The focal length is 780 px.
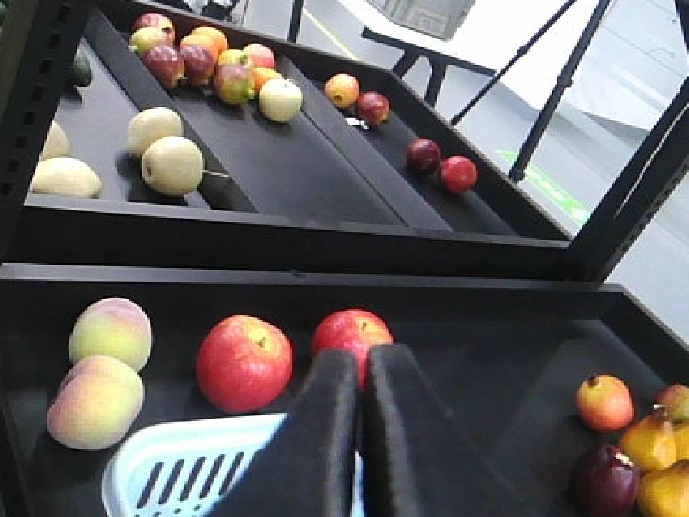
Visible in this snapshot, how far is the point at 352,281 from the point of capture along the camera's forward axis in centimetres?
102.0

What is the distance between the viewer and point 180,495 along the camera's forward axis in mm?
609

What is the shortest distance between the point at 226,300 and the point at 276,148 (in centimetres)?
58.4

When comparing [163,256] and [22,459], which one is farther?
[163,256]

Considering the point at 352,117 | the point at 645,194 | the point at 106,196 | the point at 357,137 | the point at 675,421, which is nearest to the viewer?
the point at 106,196

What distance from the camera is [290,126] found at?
1.549 m

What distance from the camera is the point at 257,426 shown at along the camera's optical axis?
0.613 m

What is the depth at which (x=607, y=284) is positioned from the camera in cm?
136.0

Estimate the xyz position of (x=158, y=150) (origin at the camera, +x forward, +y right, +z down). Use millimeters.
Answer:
(1070, -255, -148)

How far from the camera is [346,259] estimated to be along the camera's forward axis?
1142 millimetres

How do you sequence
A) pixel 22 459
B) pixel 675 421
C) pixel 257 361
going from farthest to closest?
pixel 675 421 → pixel 257 361 → pixel 22 459

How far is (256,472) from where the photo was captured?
83 mm

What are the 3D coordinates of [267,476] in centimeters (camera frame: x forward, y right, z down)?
(8.3, -0.8, 2.3)

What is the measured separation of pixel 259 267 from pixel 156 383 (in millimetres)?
280

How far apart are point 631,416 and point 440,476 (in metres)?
1.111

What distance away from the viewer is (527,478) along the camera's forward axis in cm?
96.2

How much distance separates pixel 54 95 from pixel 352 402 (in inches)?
25.34

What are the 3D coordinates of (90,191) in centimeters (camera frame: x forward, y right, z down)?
(92.6, -29.9, -7.9)

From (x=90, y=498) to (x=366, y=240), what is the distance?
1.883 feet

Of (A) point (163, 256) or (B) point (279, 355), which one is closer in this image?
(B) point (279, 355)

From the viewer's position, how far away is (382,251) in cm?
117.4

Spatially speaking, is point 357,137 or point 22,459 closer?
point 22,459

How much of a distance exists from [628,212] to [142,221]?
0.855m
